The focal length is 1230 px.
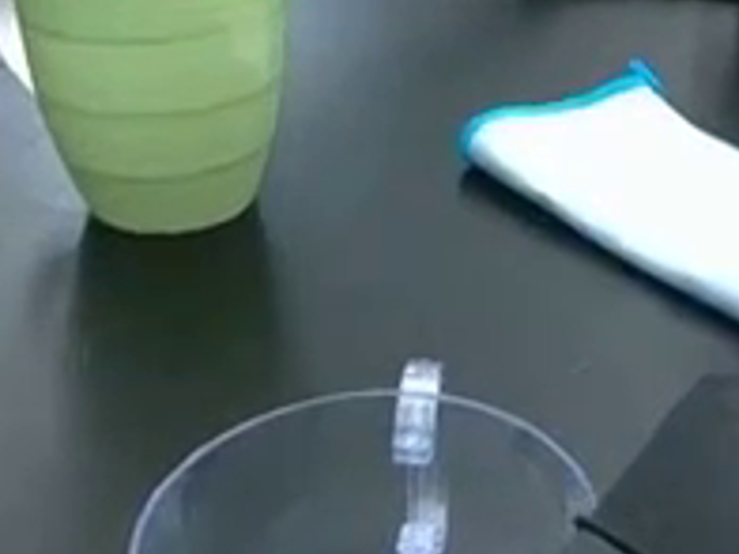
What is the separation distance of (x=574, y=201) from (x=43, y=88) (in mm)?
192

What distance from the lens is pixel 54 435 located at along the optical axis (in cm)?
37.9

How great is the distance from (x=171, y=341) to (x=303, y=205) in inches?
3.78

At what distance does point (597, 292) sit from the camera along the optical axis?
1.384 ft

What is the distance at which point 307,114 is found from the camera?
0.563 meters

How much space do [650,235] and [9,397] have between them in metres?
0.217

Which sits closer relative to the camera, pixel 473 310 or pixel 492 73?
pixel 473 310

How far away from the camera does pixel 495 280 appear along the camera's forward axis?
43.1 centimetres

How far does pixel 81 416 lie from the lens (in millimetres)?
387

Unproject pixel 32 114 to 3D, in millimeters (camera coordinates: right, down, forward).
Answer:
(-144, -73, 577)

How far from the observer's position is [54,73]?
442 millimetres

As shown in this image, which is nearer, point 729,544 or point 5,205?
point 729,544

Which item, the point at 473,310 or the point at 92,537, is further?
the point at 473,310

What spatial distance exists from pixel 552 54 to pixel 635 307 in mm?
233

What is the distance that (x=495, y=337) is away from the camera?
1.320 ft

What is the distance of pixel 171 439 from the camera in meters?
0.374

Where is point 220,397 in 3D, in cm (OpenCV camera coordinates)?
(-4.2, 3.6, 38.8)
